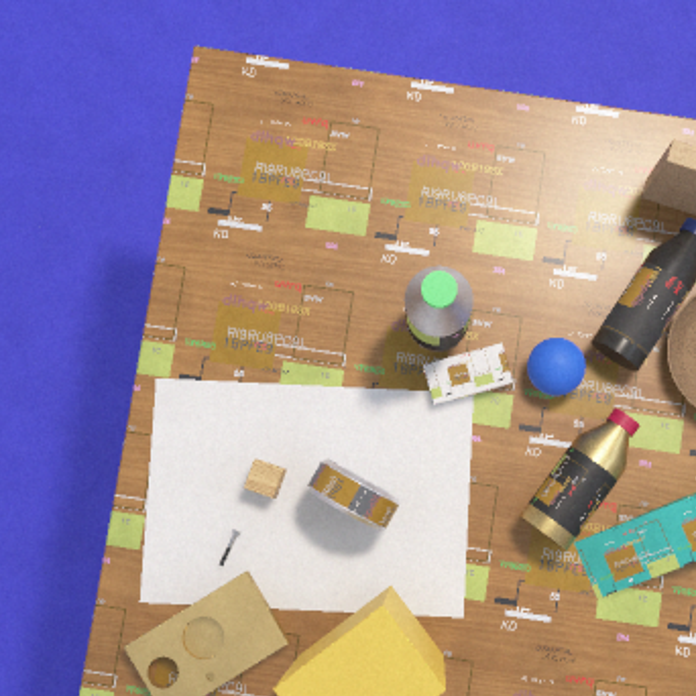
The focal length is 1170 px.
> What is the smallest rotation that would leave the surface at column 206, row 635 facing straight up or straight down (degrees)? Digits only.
0
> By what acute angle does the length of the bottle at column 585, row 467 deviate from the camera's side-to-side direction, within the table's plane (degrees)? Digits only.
53
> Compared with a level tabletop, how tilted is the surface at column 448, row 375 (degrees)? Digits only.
0
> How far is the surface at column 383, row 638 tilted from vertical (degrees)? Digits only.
90
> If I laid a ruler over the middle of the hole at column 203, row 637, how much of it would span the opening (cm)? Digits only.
4
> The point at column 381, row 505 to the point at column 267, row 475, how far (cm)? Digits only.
12
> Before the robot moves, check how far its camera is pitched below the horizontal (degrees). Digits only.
82
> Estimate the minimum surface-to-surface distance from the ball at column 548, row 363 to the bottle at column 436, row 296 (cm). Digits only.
7
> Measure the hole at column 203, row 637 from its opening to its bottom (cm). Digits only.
1
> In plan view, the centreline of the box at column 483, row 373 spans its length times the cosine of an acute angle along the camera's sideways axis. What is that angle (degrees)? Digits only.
15
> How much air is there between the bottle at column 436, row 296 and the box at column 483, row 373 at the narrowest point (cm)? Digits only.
1
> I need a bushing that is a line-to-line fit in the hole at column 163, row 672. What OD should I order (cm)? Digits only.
3
